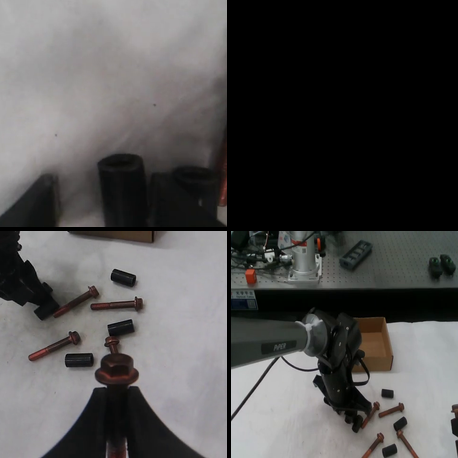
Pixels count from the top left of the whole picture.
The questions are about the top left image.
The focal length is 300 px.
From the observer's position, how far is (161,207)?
0.323 ft

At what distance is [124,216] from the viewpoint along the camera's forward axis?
10.9cm

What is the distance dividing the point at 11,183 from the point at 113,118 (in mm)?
50

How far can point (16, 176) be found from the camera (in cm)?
12.3

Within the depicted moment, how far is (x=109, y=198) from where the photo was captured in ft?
0.362

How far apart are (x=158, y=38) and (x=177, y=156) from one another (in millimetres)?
52

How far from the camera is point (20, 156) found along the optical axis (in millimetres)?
122

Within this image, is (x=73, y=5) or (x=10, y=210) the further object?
(x=73, y=5)

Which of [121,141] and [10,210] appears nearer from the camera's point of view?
[10,210]

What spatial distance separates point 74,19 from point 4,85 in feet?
0.126

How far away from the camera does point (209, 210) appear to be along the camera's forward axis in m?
0.113

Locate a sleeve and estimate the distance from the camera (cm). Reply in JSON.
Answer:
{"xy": [123, 201], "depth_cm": 10.9}

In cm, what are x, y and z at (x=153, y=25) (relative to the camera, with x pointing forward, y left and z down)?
(12.5, -1.7, -3.7)

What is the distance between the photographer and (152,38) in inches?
4.94

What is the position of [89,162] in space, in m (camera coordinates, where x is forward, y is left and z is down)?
(0.127, 0.010, 0.021)

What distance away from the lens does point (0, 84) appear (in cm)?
11.6

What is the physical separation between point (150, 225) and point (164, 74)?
6.2cm
